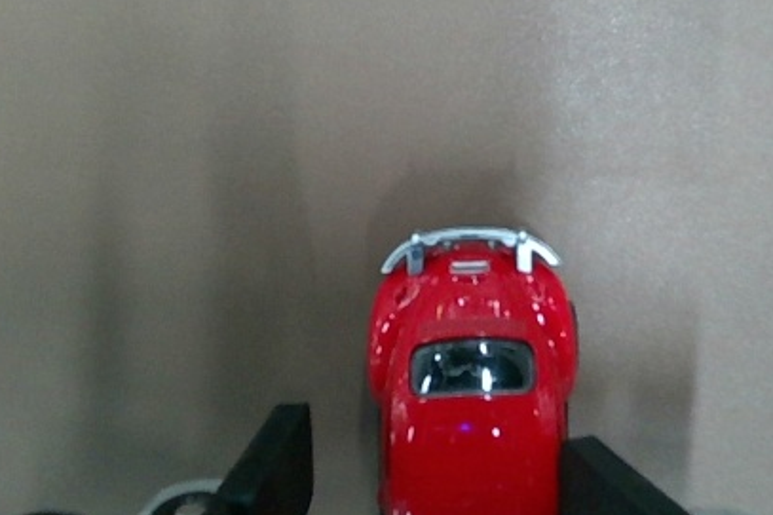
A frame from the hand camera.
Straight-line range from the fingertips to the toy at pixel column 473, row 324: 4 centimetres.
